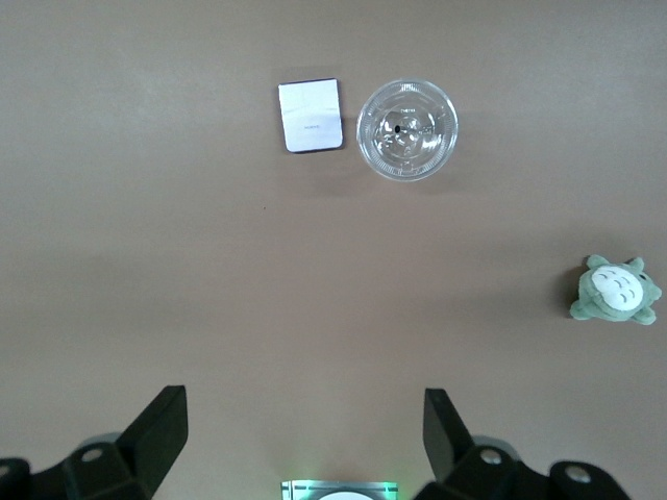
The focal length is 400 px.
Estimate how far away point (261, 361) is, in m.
0.623
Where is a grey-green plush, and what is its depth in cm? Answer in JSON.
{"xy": [615, 292], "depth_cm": 50.7}
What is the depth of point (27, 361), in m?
0.639
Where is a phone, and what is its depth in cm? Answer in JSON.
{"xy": [311, 115], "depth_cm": 52.1}
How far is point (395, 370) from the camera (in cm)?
61.9
